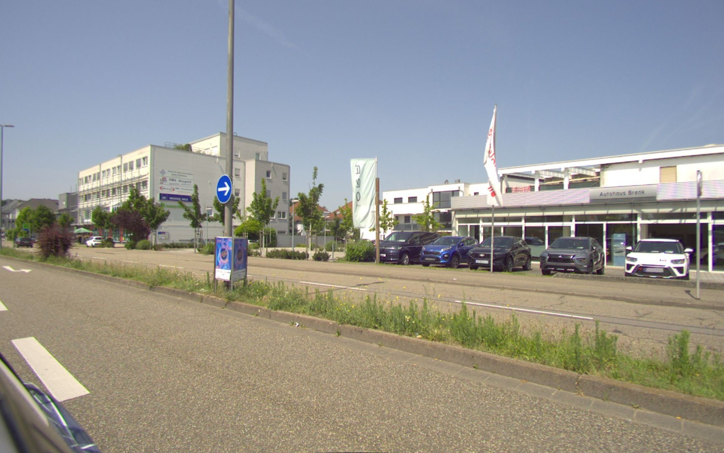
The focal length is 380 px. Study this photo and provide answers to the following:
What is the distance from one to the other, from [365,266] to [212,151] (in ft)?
174

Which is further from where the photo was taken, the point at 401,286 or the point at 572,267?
the point at 572,267

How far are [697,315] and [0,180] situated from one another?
140ft

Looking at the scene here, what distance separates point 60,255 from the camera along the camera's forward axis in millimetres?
18959

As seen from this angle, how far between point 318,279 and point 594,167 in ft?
76.5

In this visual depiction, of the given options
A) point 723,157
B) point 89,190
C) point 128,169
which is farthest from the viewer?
point 89,190

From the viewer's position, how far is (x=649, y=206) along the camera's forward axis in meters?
19.7

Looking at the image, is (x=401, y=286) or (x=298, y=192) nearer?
(x=401, y=286)

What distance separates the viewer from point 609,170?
82.6 ft

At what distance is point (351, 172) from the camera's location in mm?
21871

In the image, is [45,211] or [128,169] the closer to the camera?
[128,169]

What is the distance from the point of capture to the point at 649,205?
19.8 m

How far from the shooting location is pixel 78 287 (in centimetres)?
1045

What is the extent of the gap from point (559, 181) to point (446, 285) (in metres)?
22.8

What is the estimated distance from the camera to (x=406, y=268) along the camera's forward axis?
1753 cm

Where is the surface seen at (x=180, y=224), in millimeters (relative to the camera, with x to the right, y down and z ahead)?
(-26583, -151, 56944)

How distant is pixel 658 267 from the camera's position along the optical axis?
12.9m

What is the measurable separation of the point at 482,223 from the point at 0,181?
3778 cm

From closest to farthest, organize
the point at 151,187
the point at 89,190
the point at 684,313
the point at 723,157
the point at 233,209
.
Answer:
the point at 684,313 < the point at 723,157 < the point at 233,209 < the point at 151,187 < the point at 89,190

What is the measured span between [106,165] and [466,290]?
73362mm

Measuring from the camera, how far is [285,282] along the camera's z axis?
12.8 metres

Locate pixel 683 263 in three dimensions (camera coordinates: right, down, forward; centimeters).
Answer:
(1098, 124, 1263)

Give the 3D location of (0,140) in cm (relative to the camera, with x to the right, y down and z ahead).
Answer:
(-2871, -664, 3033)
